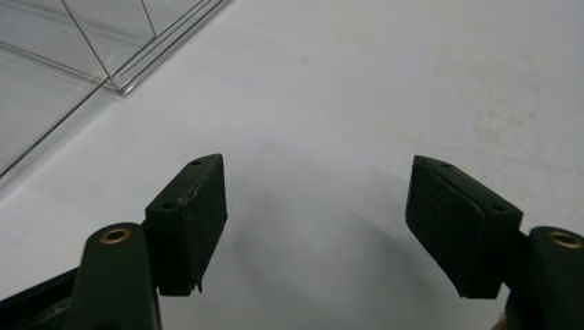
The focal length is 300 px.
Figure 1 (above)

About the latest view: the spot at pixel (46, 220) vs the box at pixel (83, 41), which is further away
the box at pixel (83, 41)
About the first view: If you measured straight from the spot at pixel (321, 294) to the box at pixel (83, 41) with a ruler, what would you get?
around 0.199 m
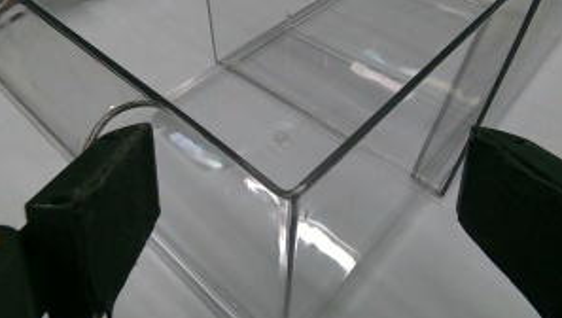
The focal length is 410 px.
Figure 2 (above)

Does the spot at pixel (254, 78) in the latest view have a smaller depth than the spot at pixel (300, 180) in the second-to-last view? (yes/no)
no
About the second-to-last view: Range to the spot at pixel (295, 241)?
around 0.114 m
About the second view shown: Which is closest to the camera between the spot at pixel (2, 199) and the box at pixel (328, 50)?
the spot at pixel (2, 199)
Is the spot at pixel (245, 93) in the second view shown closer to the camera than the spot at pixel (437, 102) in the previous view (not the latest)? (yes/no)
no
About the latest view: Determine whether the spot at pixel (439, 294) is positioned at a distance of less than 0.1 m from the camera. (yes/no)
no
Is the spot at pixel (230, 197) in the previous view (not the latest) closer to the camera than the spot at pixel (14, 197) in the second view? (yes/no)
yes
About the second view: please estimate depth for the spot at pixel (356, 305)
around 0.162 m
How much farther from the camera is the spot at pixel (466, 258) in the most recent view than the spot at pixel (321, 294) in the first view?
0.071 m
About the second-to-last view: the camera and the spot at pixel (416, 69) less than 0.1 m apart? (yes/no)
no
